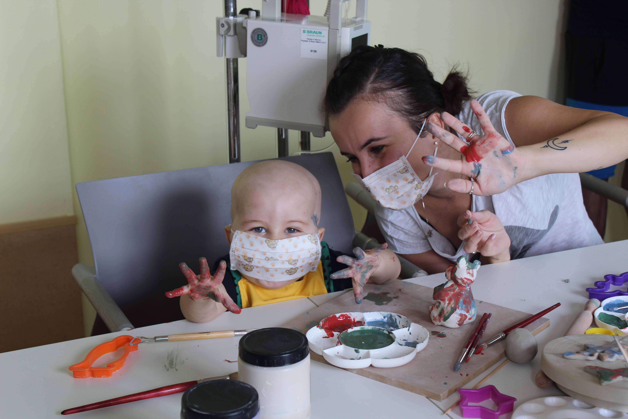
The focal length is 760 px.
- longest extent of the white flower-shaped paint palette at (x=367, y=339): 0.155 metres.
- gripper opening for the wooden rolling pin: 0.021 metres.
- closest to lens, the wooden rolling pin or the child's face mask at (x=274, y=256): The wooden rolling pin.
